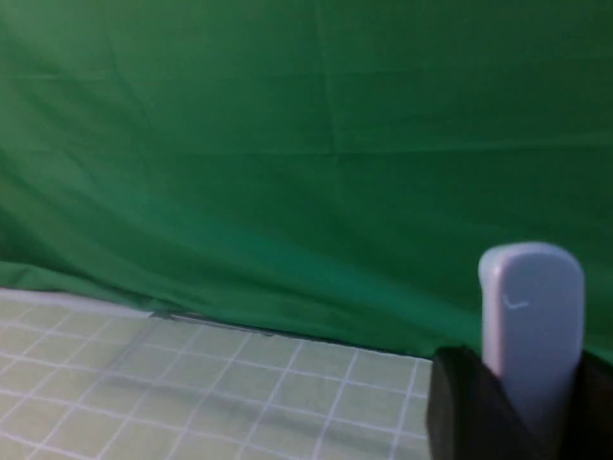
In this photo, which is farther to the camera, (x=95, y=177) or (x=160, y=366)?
(x=95, y=177)

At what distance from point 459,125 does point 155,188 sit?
26.9 centimetres

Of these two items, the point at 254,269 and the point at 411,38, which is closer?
the point at 411,38

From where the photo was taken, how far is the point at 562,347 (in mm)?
108

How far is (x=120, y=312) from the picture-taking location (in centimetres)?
54.4

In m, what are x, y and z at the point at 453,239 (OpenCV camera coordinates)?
(0.108, 0.007, 0.428)

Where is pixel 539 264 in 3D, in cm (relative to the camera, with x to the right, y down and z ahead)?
(4.2, 0.6, 10.6)

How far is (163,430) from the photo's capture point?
0.408 meters

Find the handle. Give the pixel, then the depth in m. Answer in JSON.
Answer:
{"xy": [532, 307], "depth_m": 0.107}

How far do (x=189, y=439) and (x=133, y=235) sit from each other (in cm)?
21.4

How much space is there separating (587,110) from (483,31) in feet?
0.260

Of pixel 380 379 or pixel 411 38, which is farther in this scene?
pixel 380 379

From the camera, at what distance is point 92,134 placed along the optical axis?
0.519 meters

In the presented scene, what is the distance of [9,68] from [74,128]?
0.079 metres

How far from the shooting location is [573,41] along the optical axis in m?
0.346

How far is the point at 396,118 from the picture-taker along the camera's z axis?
1.332 ft

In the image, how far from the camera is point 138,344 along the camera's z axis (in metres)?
0.500

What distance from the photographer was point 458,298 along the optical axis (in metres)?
0.442
